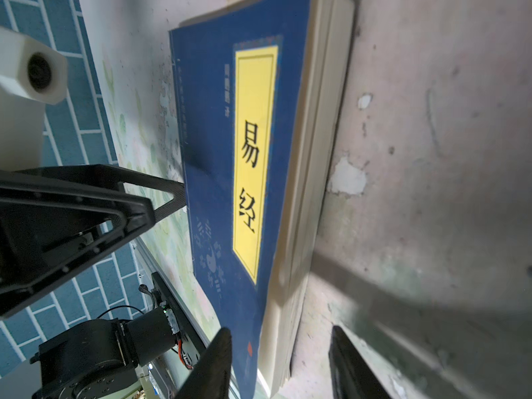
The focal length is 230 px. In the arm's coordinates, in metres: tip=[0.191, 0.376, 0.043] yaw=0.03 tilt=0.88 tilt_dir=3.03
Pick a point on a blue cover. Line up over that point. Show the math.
Blue cover: at (274, 21)
Spot straight below the gripper: (273, 338)
Gap right in the picture ≈ -0.013 m
Gap up in the picture ≈ 0.107 m
Picture right, in the arm's axes = (cos(yaw), sin(yaw)) = (cos(0.03), sin(0.03)) = (1.000, 0.030)
Picture up, in the arm's axes = (-sin(yaw), cos(yaw)) = (-0.030, 1.000)
Move = gap right · picture right + gap up · picture up = -0.013 · (1.000, 0.030) + 0.107 · (-0.030, 1.000) = (-0.016, 0.107) m
Target = tip + move = (0.191, 0.376) + (-0.016, 0.107) = (0.175, 0.483) m
Length of the move = √((-0.016)² + 0.107²) = 0.108 m
Lined up to begin with (within 0.02 m)? 0.108 ≥ 0.02, so no
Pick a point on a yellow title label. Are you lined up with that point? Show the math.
Yellow title label: at (256, 61)
Spot straight below the gripper: (273, 338)
Gap right in the picture ≈ -0.023 m
Gap up in the picture ≈ 0.099 m
Picture right, in the arm's axes = (cos(yaw), sin(yaw)) = (cos(0.03), sin(0.03)) = (1.000, 0.030)
Picture up, in the arm's axes = (-sin(yaw), cos(yaw)) = (-0.030, 1.000)
Move = gap right · picture right + gap up · picture up = -0.023 · (1.000, 0.030) + 0.099 · (-0.030, 1.000) = (-0.026, 0.098) m
Target = tip + move = (0.191, 0.376) + (-0.026, 0.098) = (0.165, 0.474) m
Length of the move = √((-0.026)² + 0.098²) = 0.101 m
Lined up (within 0.02 m)? 0.101 ≥ 0.02, so no
